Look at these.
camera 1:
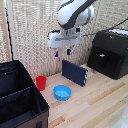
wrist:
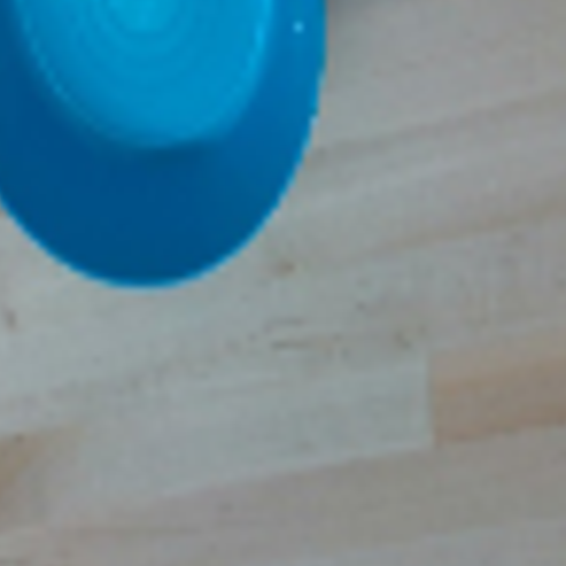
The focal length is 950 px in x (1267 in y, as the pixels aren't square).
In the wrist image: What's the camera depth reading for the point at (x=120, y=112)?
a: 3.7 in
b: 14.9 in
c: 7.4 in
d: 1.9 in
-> b
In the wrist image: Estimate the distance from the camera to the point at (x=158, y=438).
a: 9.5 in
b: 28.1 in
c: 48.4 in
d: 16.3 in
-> d
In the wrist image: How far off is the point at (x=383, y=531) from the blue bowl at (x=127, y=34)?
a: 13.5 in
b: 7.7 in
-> b
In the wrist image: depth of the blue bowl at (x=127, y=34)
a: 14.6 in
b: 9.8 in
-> a
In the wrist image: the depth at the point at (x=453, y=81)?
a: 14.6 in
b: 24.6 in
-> a
